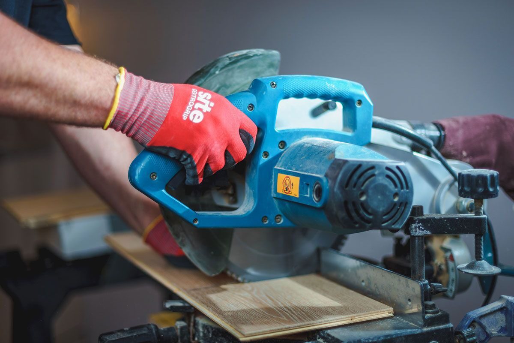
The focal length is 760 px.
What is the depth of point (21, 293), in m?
1.369
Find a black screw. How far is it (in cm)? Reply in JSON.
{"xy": [479, 236], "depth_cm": 99.4}
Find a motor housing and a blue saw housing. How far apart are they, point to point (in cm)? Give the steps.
Motor housing: at (342, 187), depth ≈ 90.2 cm
Blue saw housing: at (299, 167), depth ≈ 97.1 cm
Gap across the image ≈ 5.2 cm
Depth gap = 97.1 - 90.2 = 6.9 cm
Total distance = sqrt(gap across the image^2 + depth gap^2) = sqrt(5.2^2 + 6.9^2) = 8.6 cm
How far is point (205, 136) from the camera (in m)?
0.980
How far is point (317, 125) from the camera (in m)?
1.060
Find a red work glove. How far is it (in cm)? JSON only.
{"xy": [182, 124], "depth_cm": 97.4}
